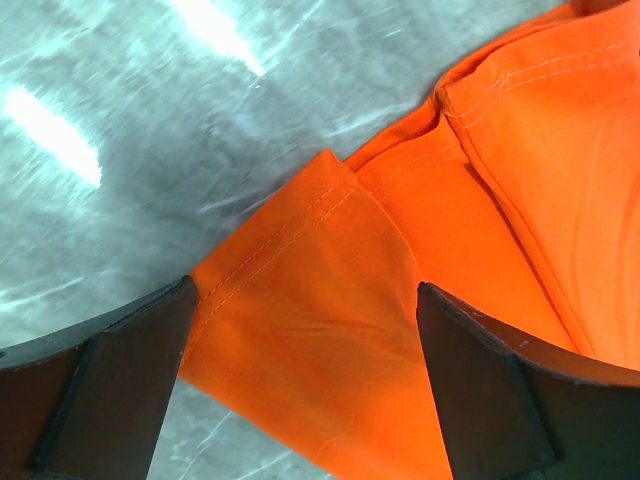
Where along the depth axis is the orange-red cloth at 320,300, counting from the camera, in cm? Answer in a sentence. From the viewpoint of this photo, the orange-red cloth at 320,300 is 16.4 centimetres away.
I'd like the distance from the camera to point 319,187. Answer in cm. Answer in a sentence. Point 319,187 is at a depth of 15.1 centimetres.
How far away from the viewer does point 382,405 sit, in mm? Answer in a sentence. The camera sees point 382,405 at a depth of 198 millimetres.
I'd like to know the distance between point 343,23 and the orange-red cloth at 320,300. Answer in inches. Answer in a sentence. The distance from point 343,23 to the orange-red cloth at 320,300 is 4.1 inches.
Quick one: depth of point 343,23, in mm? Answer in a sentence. Measured from the camera, point 343,23 is 135 millimetres away.
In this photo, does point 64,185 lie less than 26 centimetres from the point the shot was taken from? yes
